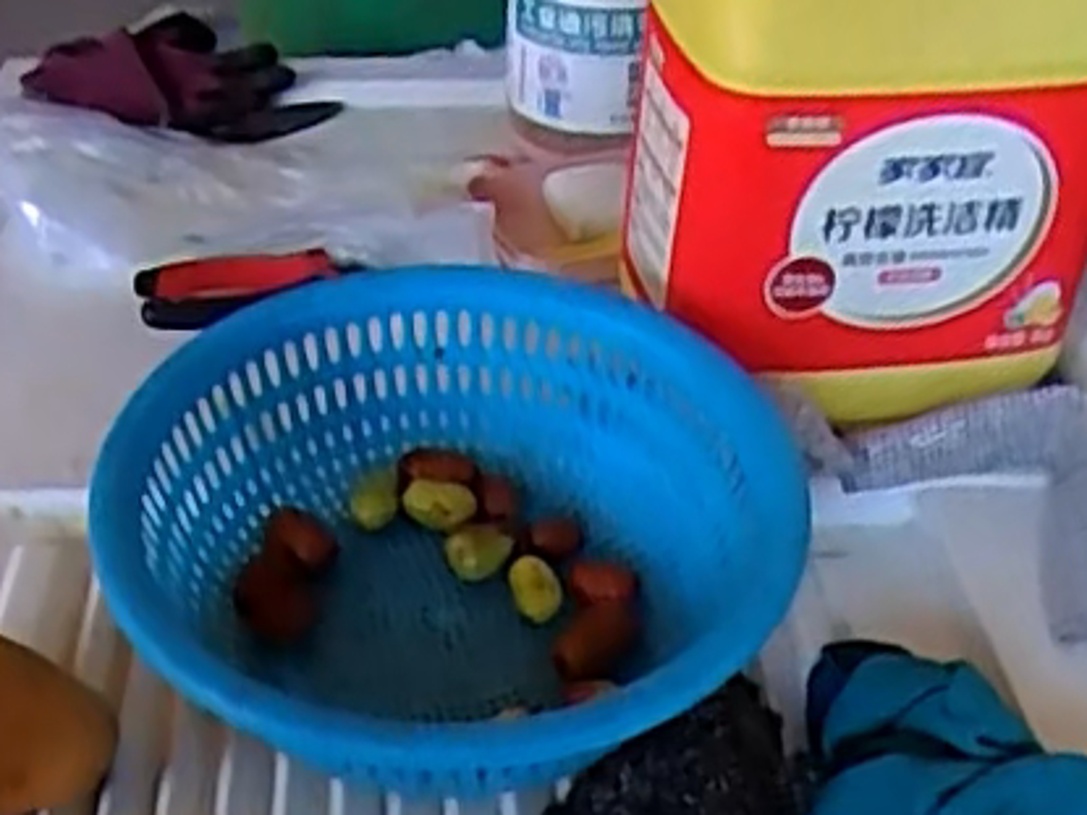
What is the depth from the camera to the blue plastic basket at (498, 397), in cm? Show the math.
Edge pixels: (89, 531), (809, 531)
Real size across the line of sight ≈ 28.2 cm
Size in the image = 809 - 89 = 720 px
Focal length ≈ 1510 px
Depth = focal length · real size / size in the image = 1510 · 28.2 / 720 = 59.1 cm
